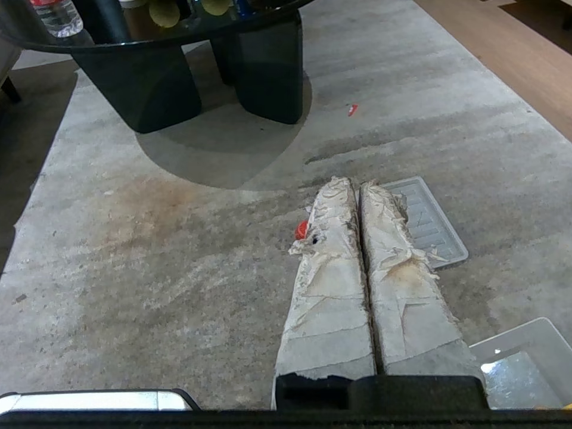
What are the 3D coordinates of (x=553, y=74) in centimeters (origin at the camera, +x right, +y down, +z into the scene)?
(90.8, -47.8, 121.2)

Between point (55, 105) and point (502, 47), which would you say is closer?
point (502, 47)

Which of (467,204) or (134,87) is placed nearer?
(467,204)

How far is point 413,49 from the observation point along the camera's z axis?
1443mm

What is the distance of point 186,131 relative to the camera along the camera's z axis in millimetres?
1287

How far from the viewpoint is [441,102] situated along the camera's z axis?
1.186 meters

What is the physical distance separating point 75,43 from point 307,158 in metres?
0.594

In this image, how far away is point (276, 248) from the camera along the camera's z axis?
0.907 m

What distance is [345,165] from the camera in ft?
3.466

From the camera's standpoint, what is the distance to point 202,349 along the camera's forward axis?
77.4 centimetres

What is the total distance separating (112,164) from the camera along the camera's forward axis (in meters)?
1.229

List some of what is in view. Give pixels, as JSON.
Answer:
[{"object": "clear box", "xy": [527, 366]}]

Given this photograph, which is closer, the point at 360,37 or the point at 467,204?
the point at 467,204

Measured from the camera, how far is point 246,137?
121.1 cm

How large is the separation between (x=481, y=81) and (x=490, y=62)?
0.150 m

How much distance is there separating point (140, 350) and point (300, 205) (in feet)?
1.577

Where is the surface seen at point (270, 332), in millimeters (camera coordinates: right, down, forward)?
(-31, 237, 770)

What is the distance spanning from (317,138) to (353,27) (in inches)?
30.85
